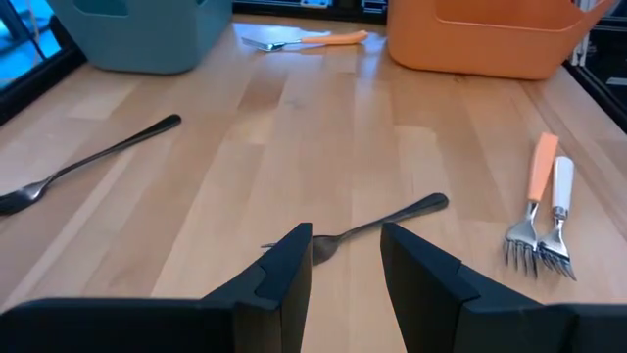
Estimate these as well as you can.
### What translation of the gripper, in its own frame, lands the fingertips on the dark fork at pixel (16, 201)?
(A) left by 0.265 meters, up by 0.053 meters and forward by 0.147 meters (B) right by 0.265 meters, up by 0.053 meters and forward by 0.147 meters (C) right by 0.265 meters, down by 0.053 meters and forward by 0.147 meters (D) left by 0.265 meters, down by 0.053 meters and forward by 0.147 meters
D

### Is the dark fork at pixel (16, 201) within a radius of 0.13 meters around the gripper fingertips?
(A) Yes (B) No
B

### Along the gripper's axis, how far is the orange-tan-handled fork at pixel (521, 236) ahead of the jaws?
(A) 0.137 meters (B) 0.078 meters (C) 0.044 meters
A

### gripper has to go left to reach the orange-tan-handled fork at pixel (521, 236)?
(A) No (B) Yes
A

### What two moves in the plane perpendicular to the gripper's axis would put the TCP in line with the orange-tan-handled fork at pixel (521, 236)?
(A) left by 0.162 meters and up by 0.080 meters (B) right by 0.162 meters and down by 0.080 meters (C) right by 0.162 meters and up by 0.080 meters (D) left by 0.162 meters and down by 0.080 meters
B

